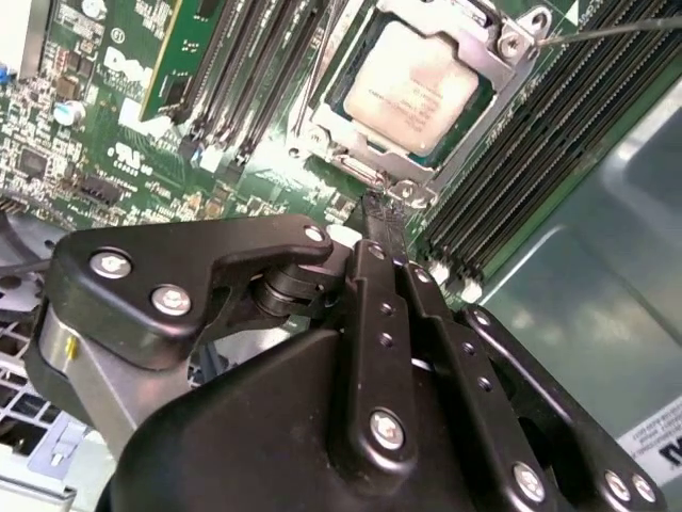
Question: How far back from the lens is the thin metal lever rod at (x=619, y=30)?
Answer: 12.3 cm.

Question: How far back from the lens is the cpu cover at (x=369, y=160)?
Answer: 18.4 cm.

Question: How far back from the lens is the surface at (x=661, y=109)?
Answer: 17.3 cm.

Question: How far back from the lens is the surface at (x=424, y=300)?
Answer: 11.5 cm.

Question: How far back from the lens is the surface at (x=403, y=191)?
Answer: 19.1 cm.

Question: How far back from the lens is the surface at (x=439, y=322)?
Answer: 10.1 cm.

